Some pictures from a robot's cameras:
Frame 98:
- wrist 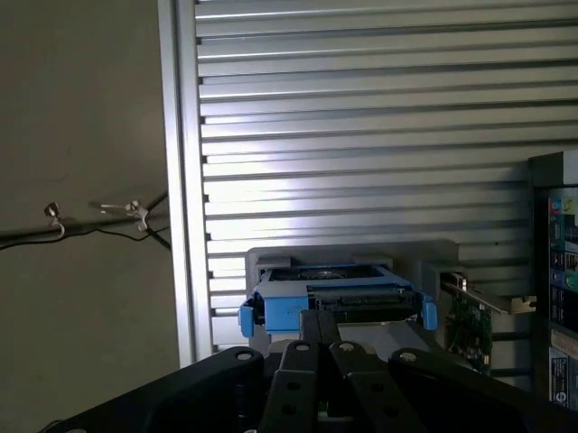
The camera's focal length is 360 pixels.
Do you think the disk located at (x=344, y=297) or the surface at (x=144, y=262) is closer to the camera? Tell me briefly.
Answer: Closer: the disk located at (x=344, y=297)
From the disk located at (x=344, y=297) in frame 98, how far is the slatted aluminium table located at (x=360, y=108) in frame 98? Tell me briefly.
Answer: My estimate is 22.0 cm.
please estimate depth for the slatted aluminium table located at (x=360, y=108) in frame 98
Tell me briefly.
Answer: Roughly 36.2 cm.
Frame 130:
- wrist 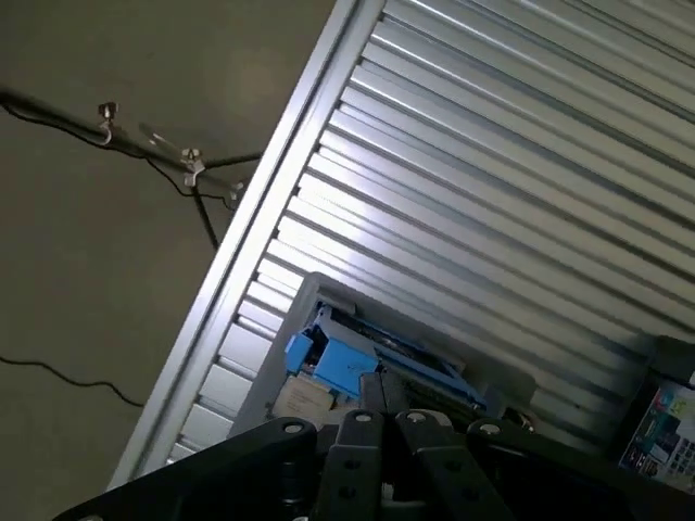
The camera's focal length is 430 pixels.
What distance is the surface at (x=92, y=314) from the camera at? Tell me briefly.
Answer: Somewhere near 119.9 cm.
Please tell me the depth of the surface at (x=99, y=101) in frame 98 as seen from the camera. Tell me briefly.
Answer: The camera is 119.7 cm from the surface at (x=99, y=101) in frame 98.
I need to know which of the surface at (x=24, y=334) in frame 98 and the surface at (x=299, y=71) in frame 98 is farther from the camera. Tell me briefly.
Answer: The surface at (x=24, y=334) in frame 98 lies farther out.
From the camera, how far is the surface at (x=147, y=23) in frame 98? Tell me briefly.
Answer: That's 117.5 cm.
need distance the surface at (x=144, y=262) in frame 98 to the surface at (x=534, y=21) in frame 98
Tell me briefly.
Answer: Close to 117.5 cm.
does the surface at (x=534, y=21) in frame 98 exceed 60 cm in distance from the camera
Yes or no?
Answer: no
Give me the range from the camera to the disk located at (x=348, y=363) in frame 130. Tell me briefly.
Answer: It's roughly 20.3 cm from the lens.
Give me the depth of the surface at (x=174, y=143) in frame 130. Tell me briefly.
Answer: 118.3 cm or so.
